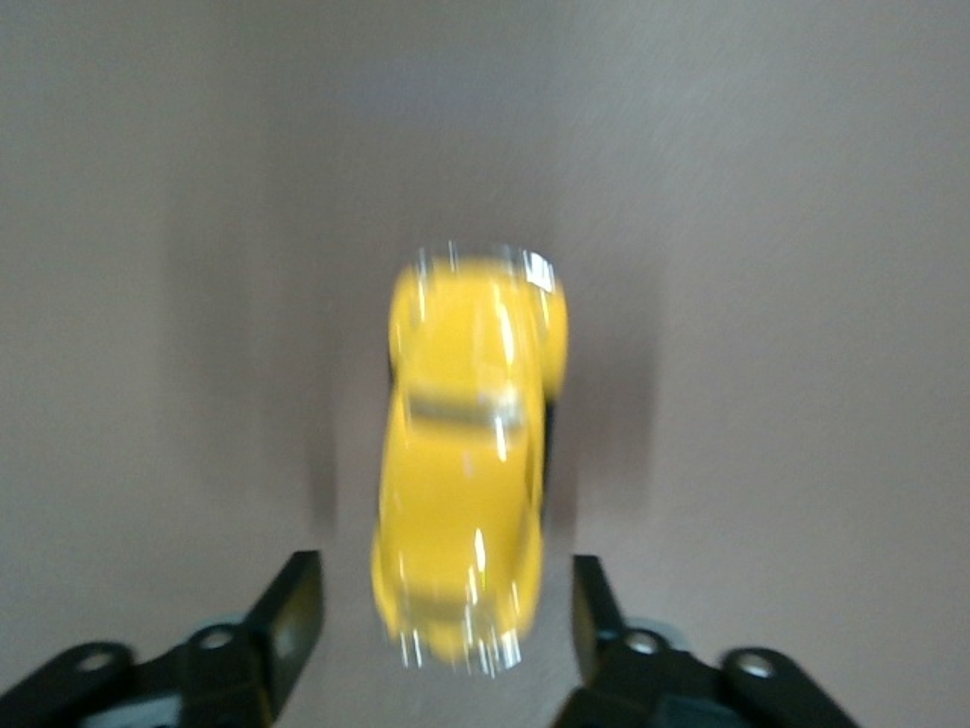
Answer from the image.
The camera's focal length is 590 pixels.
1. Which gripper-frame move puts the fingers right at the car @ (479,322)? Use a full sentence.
Along the gripper's own axes, the car is offset from the fingertips by 0.009 metres right, 0.073 metres up and 0.028 metres back.
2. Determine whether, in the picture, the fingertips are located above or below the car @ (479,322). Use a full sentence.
In the picture, the fingertips are below the car @ (479,322).
